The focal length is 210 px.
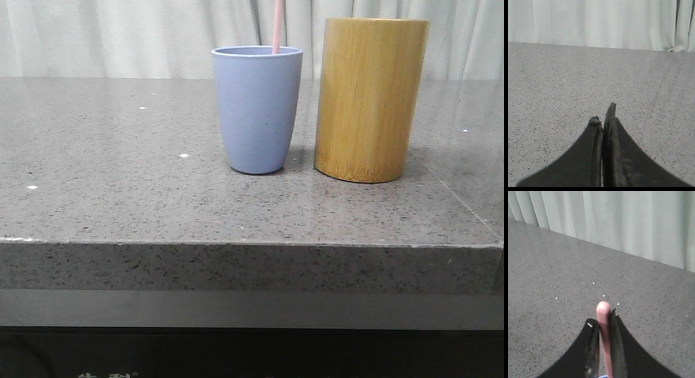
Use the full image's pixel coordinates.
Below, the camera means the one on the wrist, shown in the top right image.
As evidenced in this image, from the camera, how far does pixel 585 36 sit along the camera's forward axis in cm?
78.2

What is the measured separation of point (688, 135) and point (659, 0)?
51.7cm

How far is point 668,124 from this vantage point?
1.389 feet

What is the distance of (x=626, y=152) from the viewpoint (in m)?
0.083

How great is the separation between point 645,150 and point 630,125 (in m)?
0.067

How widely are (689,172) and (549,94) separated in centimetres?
33.1

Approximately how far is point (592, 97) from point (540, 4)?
0.425 m

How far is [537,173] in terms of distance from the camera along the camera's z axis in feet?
0.219

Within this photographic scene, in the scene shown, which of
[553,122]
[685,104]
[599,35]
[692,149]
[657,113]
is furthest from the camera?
[599,35]

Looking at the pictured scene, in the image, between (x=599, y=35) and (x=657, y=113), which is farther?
(x=599, y=35)

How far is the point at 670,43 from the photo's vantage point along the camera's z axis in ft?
2.610

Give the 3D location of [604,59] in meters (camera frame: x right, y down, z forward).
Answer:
(0.009, -0.116, 0.702)

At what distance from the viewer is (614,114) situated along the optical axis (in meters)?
0.136

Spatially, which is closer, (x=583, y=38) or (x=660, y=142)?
(x=660, y=142)

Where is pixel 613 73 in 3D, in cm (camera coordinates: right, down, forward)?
(3.6, -5.8, 61.2)

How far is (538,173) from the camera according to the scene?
6.6cm

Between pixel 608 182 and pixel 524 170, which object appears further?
pixel 524 170

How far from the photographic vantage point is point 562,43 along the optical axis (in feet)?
2.602

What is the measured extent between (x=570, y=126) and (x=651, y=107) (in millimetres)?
188

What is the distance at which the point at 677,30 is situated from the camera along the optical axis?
0.767 m

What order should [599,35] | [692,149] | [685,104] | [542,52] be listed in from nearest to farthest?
[692,149] < [685,104] < [542,52] < [599,35]

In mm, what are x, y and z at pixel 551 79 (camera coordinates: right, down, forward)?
(-132, -37, 557)

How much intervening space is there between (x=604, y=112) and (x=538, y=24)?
0.481 m
